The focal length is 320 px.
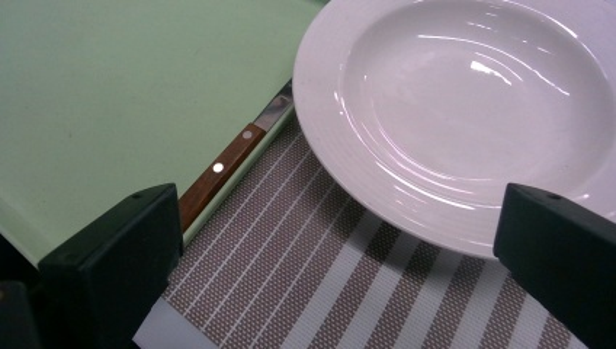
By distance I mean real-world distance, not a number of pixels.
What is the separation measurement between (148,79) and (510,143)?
0.835 feet

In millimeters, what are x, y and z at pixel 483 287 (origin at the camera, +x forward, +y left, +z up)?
(165, -92, -59)

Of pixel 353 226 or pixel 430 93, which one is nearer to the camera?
pixel 353 226

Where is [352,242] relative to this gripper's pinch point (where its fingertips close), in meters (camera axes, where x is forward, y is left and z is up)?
(0.065, -0.016, -0.032)

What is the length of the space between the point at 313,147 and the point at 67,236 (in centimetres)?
15.4

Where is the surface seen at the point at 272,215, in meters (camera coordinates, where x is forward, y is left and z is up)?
(0.186, 0.021, -0.025)

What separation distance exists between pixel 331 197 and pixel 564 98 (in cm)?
16.2

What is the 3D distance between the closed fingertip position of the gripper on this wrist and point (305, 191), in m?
0.080

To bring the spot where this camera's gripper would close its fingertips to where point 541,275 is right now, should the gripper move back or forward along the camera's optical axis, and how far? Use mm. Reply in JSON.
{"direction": "back", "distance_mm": 36}

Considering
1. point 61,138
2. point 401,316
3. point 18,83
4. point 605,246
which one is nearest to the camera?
point 605,246

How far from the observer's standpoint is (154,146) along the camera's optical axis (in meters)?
0.211

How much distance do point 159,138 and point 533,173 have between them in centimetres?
23.7

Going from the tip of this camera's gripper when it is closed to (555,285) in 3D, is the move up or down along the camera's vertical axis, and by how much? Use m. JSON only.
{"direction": "down", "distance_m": 0.019}

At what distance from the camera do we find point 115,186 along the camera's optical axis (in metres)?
0.198

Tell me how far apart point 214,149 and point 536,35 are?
228mm

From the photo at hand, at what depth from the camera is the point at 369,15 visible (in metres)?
0.213

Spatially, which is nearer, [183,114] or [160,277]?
[160,277]

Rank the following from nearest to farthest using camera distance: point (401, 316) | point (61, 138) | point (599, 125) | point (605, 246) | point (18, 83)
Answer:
point (605, 246) → point (401, 316) → point (599, 125) → point (61, 138) → point (18, 83)

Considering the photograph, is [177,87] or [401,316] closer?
[401,316]

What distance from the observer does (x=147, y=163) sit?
205 millimetres

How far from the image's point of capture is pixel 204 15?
0.868 feet

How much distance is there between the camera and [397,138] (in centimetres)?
19.8

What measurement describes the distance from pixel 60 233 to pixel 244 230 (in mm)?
110

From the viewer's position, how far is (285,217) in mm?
185

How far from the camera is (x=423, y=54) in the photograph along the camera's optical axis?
0.223 m

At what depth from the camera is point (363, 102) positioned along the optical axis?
0.204 meters

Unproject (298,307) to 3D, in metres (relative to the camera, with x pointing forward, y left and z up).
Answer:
(0.164, 0.005, -0.070)
